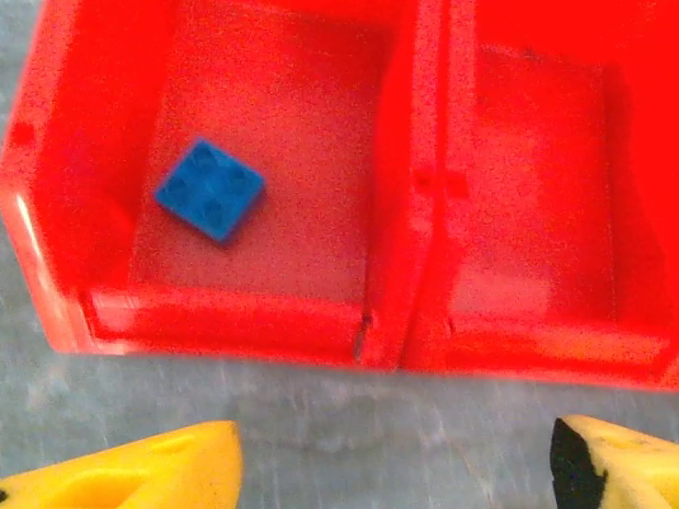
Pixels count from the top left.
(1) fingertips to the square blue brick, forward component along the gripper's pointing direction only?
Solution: ~119 mm.
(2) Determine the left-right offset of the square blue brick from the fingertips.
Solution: 73 mm to the left.
